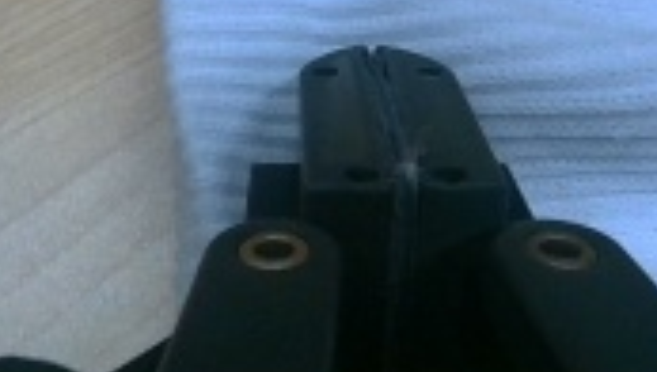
Work out how far the spot at pixel (442,24) is from the camera's viewpoint. Give it in mm. Just the number.
107

What's the range from the camera to the spot at pixel (351,260)? Give it in mm. Just the number.
80

What's the z-distance of the spot at pixel (590,89) from the camera? Give it in mm. Just the number.
100

depth of the spot at pixel (263,119)
Give it in mm. Just the number.
103

Tell me the distance from the viewpoint to the spot at pixel (556,180). Give it in mm. Just the number.
102

